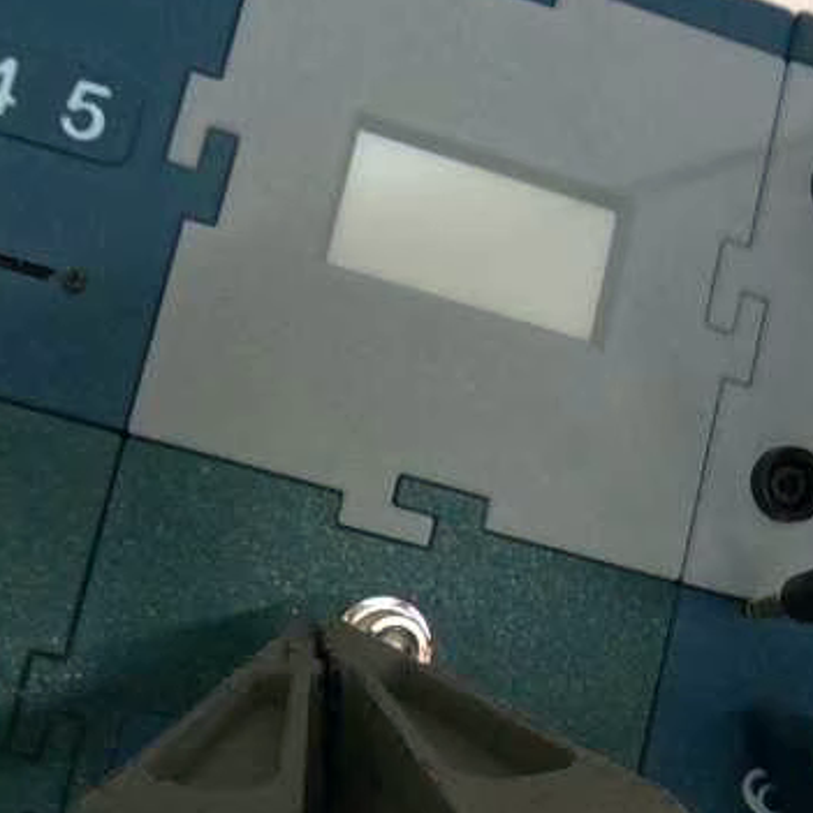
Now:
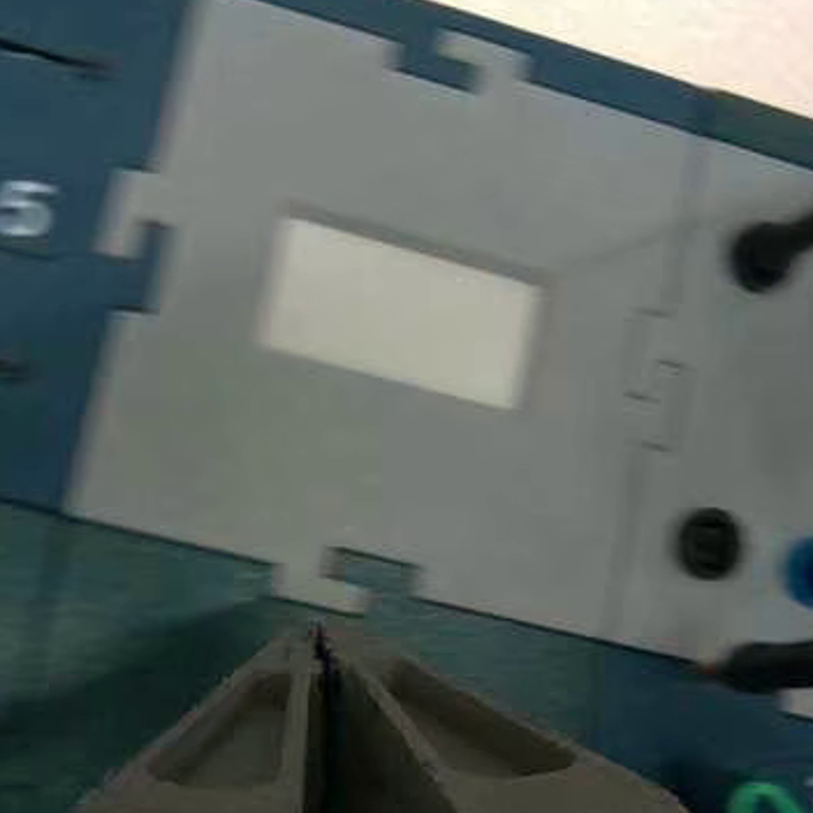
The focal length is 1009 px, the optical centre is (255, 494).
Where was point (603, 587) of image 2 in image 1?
[679, 526]
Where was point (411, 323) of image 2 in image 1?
[485, 244]
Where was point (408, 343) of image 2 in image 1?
[482, 266]
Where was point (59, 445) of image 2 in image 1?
[117, 359]
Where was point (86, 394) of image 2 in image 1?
[147, 307]
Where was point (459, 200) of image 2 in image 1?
[537, 118]
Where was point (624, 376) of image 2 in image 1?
[704, 307]
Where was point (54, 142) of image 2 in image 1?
[116, 42]
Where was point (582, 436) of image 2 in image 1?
[660, 368]
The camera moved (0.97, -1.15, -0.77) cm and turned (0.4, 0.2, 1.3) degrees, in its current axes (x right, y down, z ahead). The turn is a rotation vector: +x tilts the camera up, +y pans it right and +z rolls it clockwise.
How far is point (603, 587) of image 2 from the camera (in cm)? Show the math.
Same point in image 1: (679, 526)
Lens distortion: small
Corrected for the turn = (679, 526) rotated by (-0.4, -0.2, -1.3) degrees = (676, 523)
Parallax in x = 676 - 603 = 73 px
Pixels from centre = 676 - 255 = 421 px
Depth = (focal length · move right - pixels from centre · move ahead) / parallax = (1009 · 0.97 - 421 · (-0.77)) / 73 = (978.73 - (-324.17)) / 73 = 1302.9 / 73 = 17.8 cm
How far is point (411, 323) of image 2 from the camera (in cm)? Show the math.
Same point in image 1: (485, 244)
Lens distortion: small
Corrected for the turn = (485, 244) rotated by (-0.4, -0.2, -1.3) degrees = (475, 247)
Parallax in y = 247 - 323 = -76 px
Pixels from centre = 247 - 494 = -247 px
Depth = (focal length · move down - pixels from centre · move ahead) / parallax = (1009 · (-1.15) - (-247) · (-0.77)) / (-76) = (-1160.35 - 190.19) / (-76) = -1350.54 / (-76) = 17.8 cm
